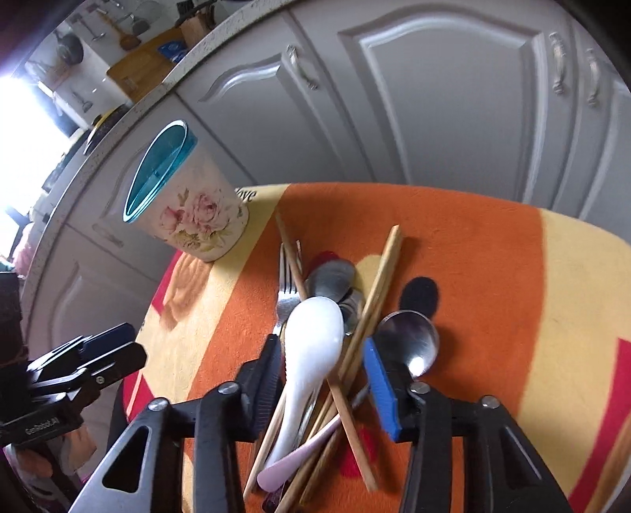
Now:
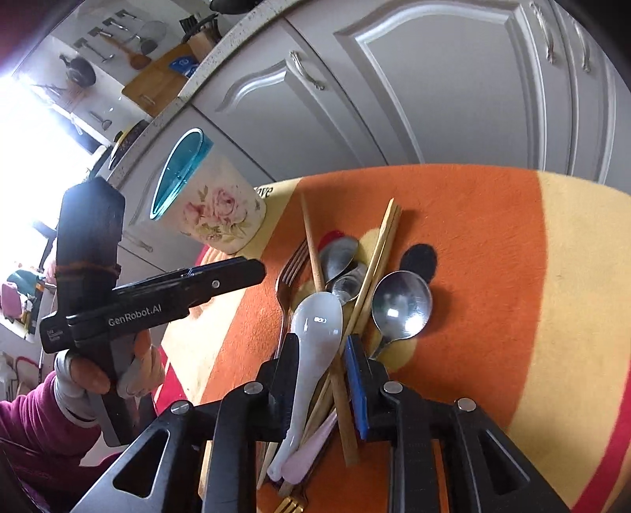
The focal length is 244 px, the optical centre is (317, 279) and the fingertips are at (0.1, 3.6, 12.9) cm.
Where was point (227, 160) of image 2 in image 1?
[210, 160]
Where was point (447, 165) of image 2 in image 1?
[451, 192]
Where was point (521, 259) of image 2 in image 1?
[521, 298]
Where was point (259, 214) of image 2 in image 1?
[241, 221]
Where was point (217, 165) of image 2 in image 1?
[200, 166]
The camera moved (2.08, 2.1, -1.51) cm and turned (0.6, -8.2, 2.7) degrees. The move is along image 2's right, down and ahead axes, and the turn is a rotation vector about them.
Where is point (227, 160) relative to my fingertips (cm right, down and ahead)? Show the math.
Match in image 1: (210, 160)
Lens distortion: too large to triangulate
Estimated depth: about 24.7 cm
Right of the camera: about -10.6 cm
Down from the camera: about -14.0 cm
Offset = (right, down, depth) - fingertips = (-10.6, -14.0, 24.7) - (0.1, 3.6, 12.9) = (-10.7, -17.6, 11.8) cm
Between the fingers? no
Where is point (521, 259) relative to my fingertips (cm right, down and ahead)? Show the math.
Match in image 1: (521, 298)
Lens distortion: too large to triangulate
Estimated depth: about 11.2 cm
Right of the camera: about 12.7 cm
Down from the camera: about -1.3 cm
Offset = (right, down, depth) - fingertips = (12.7, -1.3, 11.2) - (0.1, 3.6, 12.9) = (12.6, -4.9, -1.7) cm
Between the fingers? no
